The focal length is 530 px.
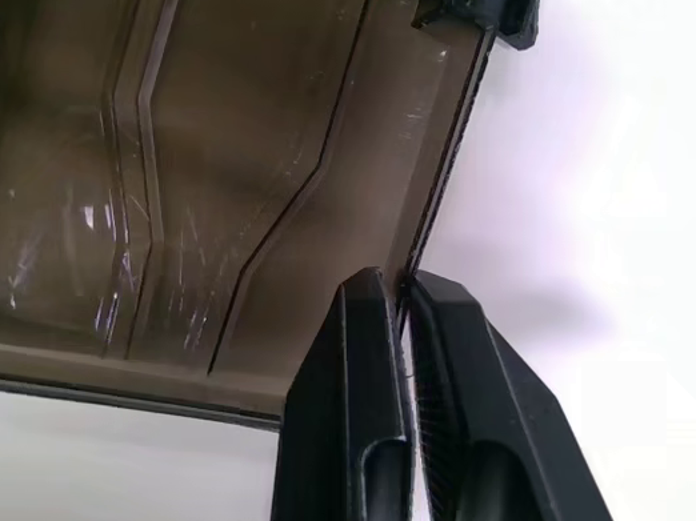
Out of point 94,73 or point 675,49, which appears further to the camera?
point 675,49

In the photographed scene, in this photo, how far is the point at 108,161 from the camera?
0.326 feet

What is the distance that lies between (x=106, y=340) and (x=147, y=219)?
0.083 feet

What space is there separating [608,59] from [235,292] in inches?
4.20

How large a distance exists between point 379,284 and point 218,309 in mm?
37

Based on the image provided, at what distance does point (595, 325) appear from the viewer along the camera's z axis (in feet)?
0.48

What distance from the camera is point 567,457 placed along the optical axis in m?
0.06

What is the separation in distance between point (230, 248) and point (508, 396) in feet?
0.20

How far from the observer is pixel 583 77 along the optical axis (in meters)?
0.13

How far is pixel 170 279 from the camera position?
0.10 metres

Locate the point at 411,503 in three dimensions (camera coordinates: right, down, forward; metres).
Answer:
(0.008, 0.030, 0.066)

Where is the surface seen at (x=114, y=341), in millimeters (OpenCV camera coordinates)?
(-46, 16, 101)

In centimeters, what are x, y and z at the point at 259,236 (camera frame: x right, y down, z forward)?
(-1.8, -0.5, 10.7)

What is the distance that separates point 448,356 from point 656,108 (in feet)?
0.38

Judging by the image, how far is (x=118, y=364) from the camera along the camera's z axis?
101mm

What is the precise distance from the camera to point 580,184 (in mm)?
134

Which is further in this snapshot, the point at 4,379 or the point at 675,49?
the point at 675,49

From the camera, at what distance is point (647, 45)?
0.14 meters

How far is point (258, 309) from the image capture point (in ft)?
0.35

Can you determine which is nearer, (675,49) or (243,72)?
(243,72)
